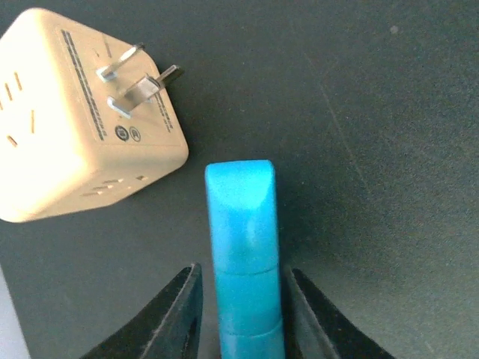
What is the distance that the fingertips are from the beige cube adaptor at pixel (90, 130)? Round it. Reply in plain English.
The distance separating the beige cube adaptor at pixel (90, 130) from the fingertips is 7 centimetres.
